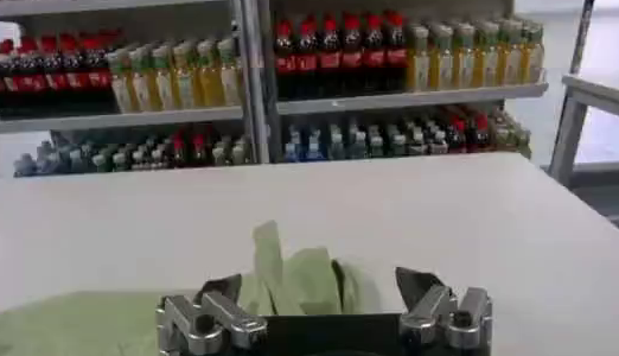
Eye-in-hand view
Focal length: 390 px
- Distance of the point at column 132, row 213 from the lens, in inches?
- 19.8 in
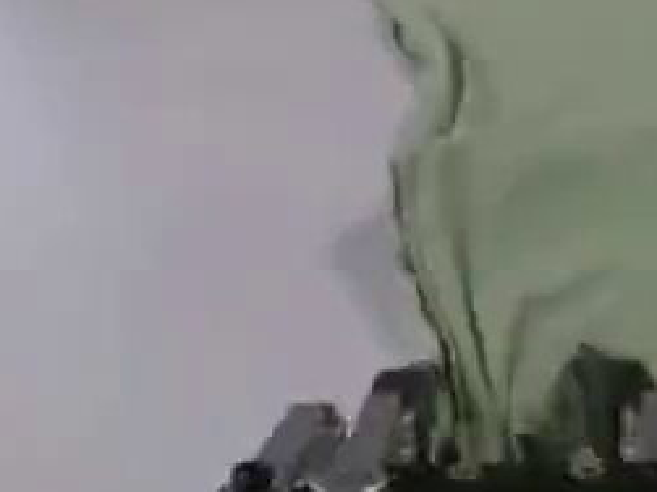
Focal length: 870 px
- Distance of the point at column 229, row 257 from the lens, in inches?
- 10.8 in
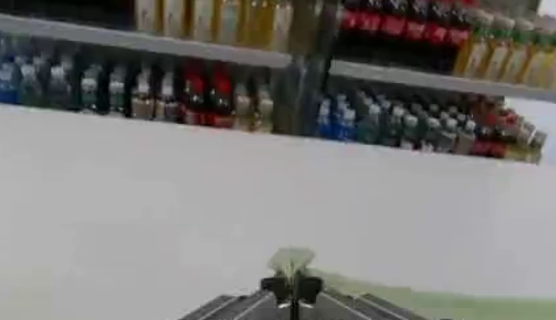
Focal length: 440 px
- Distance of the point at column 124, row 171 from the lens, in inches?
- 16.5 in
